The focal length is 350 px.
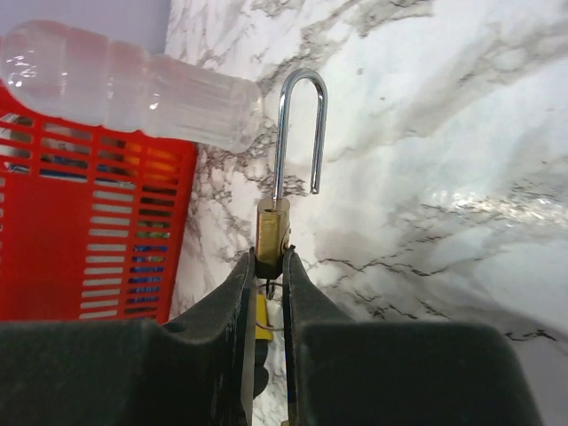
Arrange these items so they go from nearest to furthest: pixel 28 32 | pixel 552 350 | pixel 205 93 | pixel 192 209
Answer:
1. pixel 552 350
2. pixel 28 32
3. pixel 205 93
4. pixel 192 209

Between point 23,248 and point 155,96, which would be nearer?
point 155,96

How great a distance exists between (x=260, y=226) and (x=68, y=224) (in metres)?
0.325

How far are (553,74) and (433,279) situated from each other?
0.282 feet

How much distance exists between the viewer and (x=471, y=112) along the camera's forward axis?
0.460ft

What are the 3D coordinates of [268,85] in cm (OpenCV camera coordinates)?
(-1.5, -10.9, 29.2)

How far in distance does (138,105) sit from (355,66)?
0.152 meters

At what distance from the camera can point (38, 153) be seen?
33.4cm

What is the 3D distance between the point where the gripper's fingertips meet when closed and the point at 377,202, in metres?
0.066

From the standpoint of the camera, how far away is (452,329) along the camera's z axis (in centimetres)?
3.4

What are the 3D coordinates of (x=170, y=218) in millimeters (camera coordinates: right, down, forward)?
(-144, 5, 436)

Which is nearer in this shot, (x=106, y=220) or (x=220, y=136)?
(x=220, y=136)

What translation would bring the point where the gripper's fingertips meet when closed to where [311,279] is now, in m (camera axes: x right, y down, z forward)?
(0.022, 0.021, 0.071)

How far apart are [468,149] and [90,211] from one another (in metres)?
0.374

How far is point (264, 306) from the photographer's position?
262 millimetres

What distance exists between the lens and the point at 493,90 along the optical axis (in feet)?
0.438

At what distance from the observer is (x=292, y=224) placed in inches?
9.62

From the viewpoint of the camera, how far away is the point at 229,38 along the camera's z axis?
379 mm

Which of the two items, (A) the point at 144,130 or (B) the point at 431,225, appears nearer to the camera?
(B) the point at 431,225

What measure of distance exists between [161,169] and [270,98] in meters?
0.187

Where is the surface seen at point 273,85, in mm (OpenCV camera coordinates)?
(-10, -106, 284)

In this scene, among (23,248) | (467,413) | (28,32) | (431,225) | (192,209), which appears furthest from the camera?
(192,209)

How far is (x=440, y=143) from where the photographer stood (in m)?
0.151

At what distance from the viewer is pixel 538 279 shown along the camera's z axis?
0.116m

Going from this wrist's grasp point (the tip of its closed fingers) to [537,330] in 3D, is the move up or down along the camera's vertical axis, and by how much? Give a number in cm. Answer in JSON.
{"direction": "down", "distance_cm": 1.9}

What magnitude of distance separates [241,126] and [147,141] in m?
0.157

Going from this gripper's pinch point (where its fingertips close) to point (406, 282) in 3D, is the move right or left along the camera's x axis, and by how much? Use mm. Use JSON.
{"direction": "right", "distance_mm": 61}
